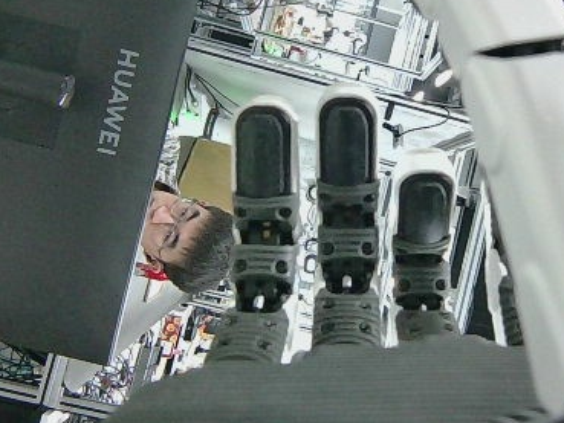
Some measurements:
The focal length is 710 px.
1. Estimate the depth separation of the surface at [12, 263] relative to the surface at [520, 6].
25.3 inches
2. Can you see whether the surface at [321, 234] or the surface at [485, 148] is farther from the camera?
the surface at [321, 234]
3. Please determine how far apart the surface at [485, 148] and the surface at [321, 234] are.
4.2 inches
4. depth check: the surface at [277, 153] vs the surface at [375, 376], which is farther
the surface at [277, 153]
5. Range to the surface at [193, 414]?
4.2 inches
